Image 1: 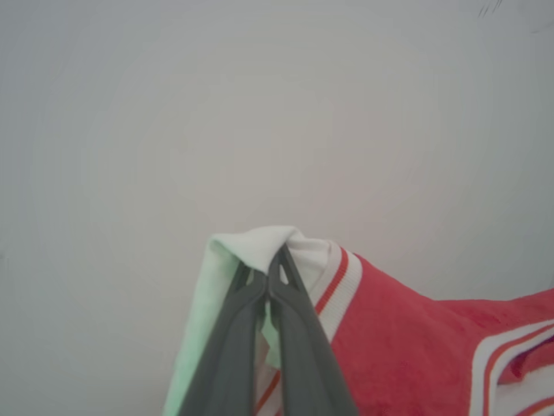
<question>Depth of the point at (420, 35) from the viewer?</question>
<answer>28.1cm</answer>
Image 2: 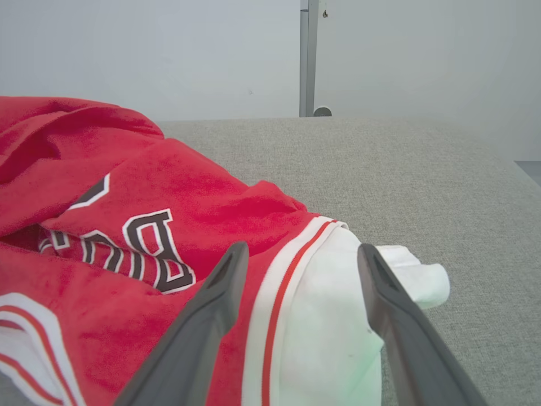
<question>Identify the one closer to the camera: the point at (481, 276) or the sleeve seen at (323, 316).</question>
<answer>The sleeve seen at (323, 316)</answer>
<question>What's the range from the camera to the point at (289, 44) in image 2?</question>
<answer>51.2cm</answer>
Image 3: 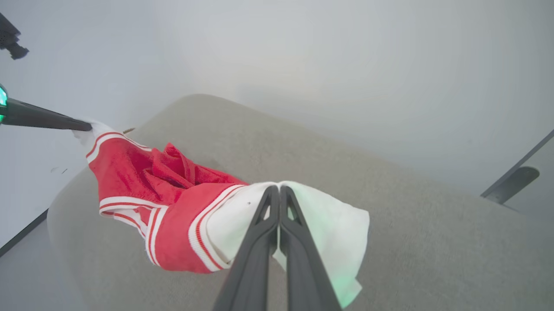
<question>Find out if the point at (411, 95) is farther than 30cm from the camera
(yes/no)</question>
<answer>Yes</answer>
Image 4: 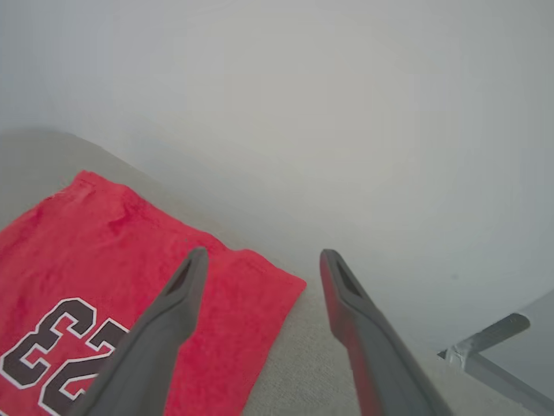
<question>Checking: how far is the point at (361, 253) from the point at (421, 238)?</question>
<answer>10.5cm</answer>
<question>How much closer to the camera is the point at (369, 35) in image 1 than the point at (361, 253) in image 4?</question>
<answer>23.5cm</answer>
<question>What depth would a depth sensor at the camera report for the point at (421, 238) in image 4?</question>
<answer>43.7cm</answer>
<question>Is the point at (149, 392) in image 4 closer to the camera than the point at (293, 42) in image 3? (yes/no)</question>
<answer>Yes</answer>
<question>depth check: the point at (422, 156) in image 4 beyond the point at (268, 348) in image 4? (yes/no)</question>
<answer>Yes</answer>
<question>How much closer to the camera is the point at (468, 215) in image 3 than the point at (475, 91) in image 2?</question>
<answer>26.3cm</answer>
